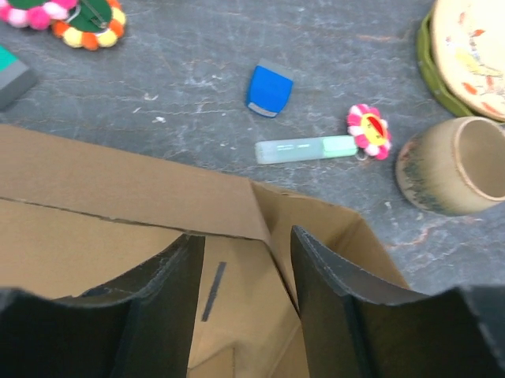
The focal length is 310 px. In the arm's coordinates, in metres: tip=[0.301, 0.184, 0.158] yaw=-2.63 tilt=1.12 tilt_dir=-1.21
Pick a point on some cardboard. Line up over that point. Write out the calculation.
Cardboard: pixel (88, 210)
Going straight down, the gripper lands at: (203, 247)
Offset right in the image ≈ -0.063 m
Offset up in the image ≈ 0.002 m
Image right, in the arm's axes = (cos(yaw), sin(yaw)) = (cos(-2.63), sin(-2.63)) = (-0.872, -0.490)
Image up, in the arm's axes = (-sin(yaw), cos(yaw)) = (0.490, -0.872)
Move = offset right × image right + offset up × image up = -0.063 × (-0.872, -0.490) + 0.002 × (0.490, -0.872) = (0.056, 0.029) m
Goal = tip + move = (0.301, 0.184) + (0.056, 0.029) = (0.357, 0.213) m
Distance to move = √(0.056² + 0.029²) = 0.063 m
Already lined up (within 0.02 m)? 0.063 ≥ 0.02, so no
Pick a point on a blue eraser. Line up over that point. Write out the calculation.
Blue eraser: pixel (271, 86)
Going straight down, the gripper lands at: (203, 247)
Offset right in the image ≈ 0.061 m
Offset up in the image ≈ 0.160 m
Image right, in the arm's axes = (cos(yaw), sin(yaw)) = (cos(-2.63), sin(-2.63)) = (-0.872, -0.490)
Image up, in the arm's axes = (-sin(yaw), cos(yaw)) = (0.490, -0.872)
Move = offset right × image right + offset up × image up = 0.061 × (-0.872, -0.490) + 0.160 × (0.490, -0.872) = (0.025, -0.169) m
Goal = tip + move = (0.301, 0.184) + (0.025, -0.169) = (0.326, 0.015) m
Distance to move = √(0.025² + (-0.169)²) = 0.171 m
Already lined up (within 0.02 m)? 0.171 ≥ 0.02, so no
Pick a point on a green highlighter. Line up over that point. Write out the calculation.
Green highlighter: pixel (339, 146)
Going straight down, the gripper lands at: (203, 247)
Offset right in the image ≈ 0.141 m
Offset up in the image ≈ 0.106 m
Image right, in the arm's axes = (cos(yaw), sin(yaw)) = (cos(-2.63), sin(-2.63)) = (-0.872, -0.490)
Image up, in the arm's axes = (-sin(yaw), cos(yaw)) = (0.490, -0.872)
Move = offset right × image right + offset up × image up = 0.141 × (-0.872, -0.490) + 0.106 × (0.490, -0.872) = (-0.071, -0.162) m
Goal = tip + move = (0.301, 0.184) + (-0.071, -0.162) = (0.230, 0.022) m
Distance to move = √((-0.071)² + (-0.162)²) = 0.177 m
Already lined up (within 0.02 m)? 0.177 ≥ 0.02, so no
